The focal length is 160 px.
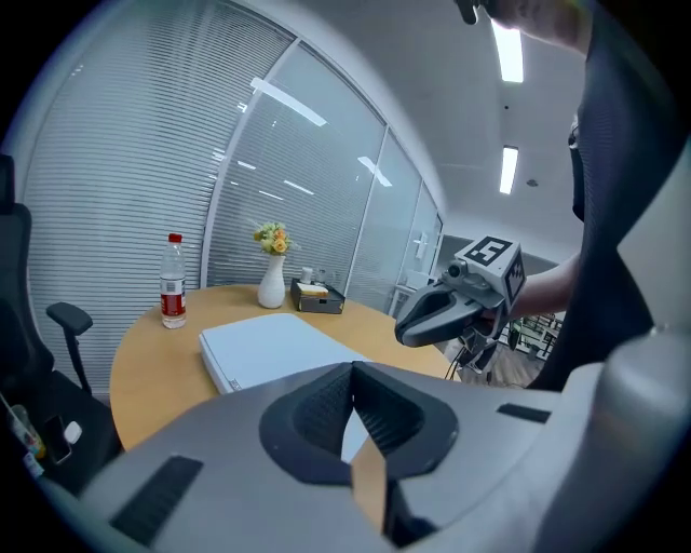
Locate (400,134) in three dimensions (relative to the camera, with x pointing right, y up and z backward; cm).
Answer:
(60.0, 165.0, -145.5)

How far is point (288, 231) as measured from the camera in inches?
37.22

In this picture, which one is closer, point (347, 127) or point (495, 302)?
point (495, 302)

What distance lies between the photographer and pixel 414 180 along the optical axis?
191.7cm

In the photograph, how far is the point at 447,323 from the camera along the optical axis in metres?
0.17

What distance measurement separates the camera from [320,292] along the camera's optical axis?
2.296ft

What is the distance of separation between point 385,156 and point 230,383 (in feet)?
6.23

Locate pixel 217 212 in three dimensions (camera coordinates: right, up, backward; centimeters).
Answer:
(-62.8, 31.9, -63.0)

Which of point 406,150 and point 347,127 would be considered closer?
point 347,127

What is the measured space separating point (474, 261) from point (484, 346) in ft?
0.46

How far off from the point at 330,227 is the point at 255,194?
1.867ft

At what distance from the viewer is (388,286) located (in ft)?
6.90

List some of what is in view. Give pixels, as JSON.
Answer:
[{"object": "folder", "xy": [270, 344]}]

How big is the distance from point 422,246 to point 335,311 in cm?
254.5

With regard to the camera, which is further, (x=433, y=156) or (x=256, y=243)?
(x=433, y=156)

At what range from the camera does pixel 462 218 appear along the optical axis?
131.02 inches

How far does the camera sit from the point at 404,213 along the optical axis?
6.312 feet

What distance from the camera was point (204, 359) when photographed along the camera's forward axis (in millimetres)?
221
